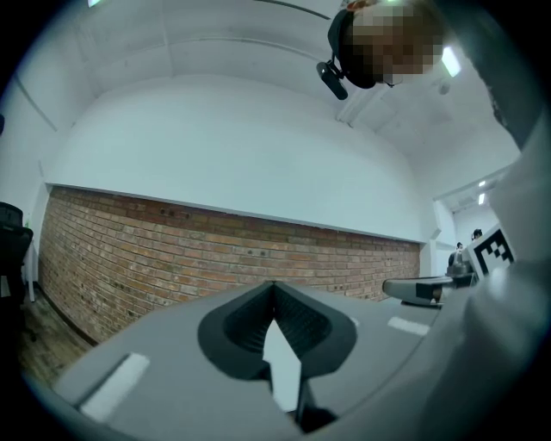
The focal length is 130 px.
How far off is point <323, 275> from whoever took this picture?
34.5 in.
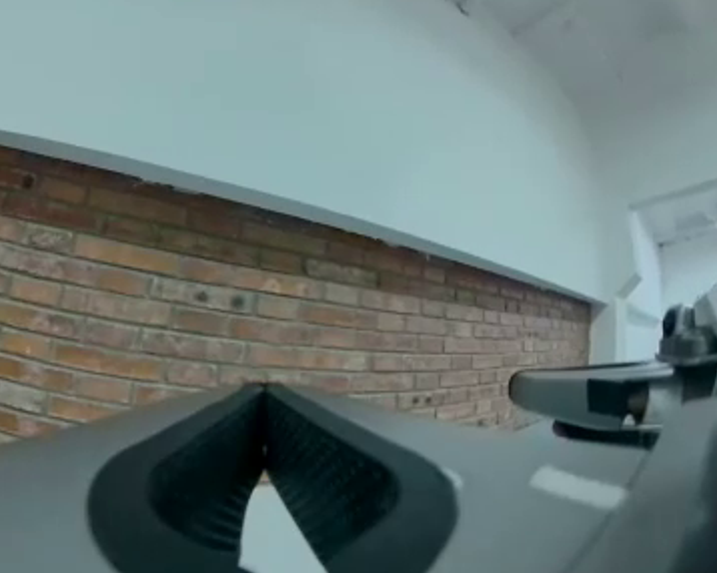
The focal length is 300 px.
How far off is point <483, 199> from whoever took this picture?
39.6 in.
